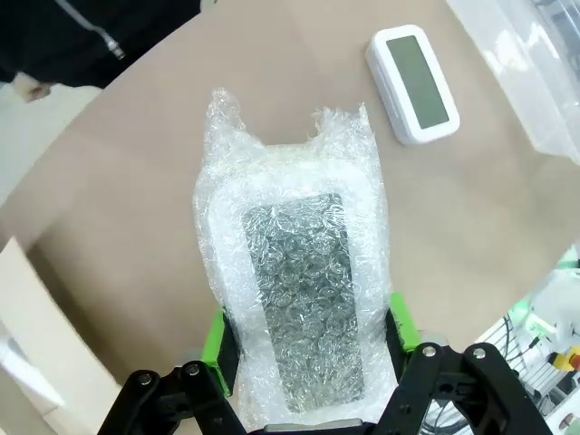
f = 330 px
how far between point <309, 135> and the tub seen at <535, 72>
(Unit: meters) Leave out the unit.
0.285

How far does the worktop seen at <137, 180> lie from the point of view of this shot? (Unit: meters) Leave out the unit.
0.375

What is the depth value of point <107, 284>? (Unit: meters) Leave out the unit.
0.393

